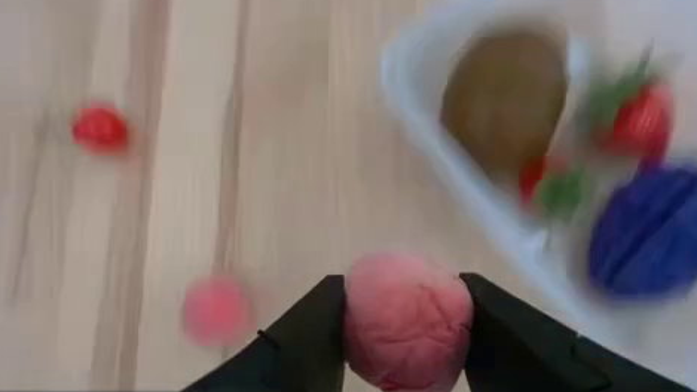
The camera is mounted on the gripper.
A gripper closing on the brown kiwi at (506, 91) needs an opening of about 46 mm.
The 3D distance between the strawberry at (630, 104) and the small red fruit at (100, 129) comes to 251 mm.
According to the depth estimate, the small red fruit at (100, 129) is 249 mm from the camera.
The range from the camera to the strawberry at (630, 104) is 197 mm.
